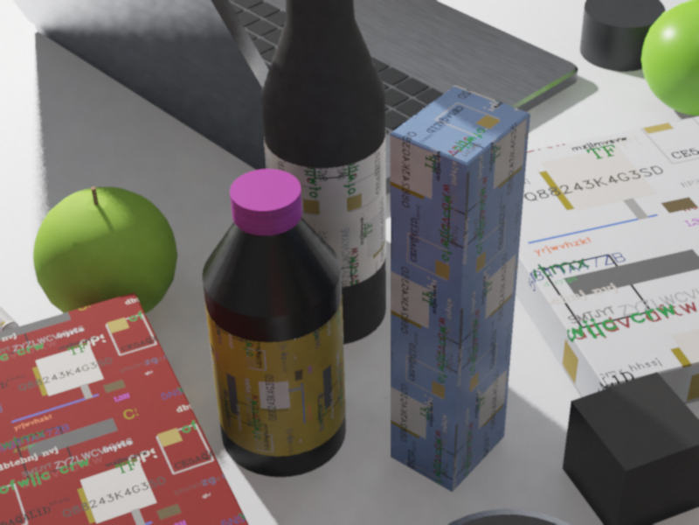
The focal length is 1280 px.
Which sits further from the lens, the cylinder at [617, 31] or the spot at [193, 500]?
It would be the cylinder at [617, 31].

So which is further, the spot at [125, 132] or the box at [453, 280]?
The spot at [125, 132] lies farther out.

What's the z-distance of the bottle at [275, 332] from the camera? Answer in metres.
Maybe 0.552 m.

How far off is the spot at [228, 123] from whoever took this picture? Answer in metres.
The depth is 0.770 m.

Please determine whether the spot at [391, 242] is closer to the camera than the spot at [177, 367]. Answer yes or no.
yes

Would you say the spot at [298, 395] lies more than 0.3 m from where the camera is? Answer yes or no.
yes

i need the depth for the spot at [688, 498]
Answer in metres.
It's 0.584 m away.

